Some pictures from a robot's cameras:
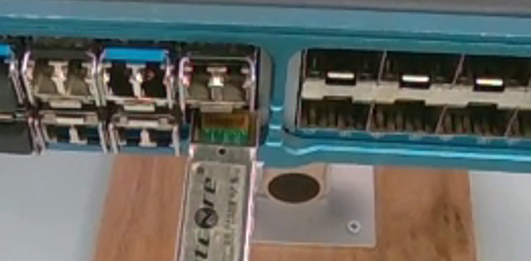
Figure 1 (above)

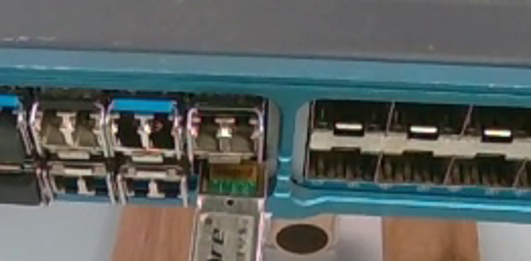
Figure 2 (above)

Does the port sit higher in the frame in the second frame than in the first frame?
no

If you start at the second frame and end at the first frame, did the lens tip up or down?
down

